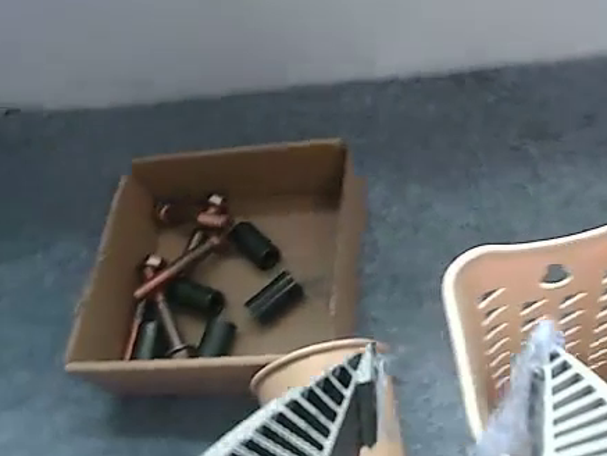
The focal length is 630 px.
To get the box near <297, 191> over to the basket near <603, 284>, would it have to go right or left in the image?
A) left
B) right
B
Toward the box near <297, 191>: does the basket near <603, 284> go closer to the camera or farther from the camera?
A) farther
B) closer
A
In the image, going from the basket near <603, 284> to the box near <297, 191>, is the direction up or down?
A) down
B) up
B
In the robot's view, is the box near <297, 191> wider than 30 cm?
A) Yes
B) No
B
